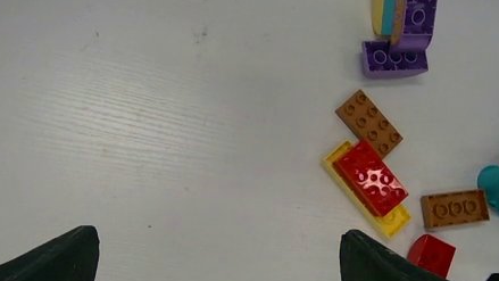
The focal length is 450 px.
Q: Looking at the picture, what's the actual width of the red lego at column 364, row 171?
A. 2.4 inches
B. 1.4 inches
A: B
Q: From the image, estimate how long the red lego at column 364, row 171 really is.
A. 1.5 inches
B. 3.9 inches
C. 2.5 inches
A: C
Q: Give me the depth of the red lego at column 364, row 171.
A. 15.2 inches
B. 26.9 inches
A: A
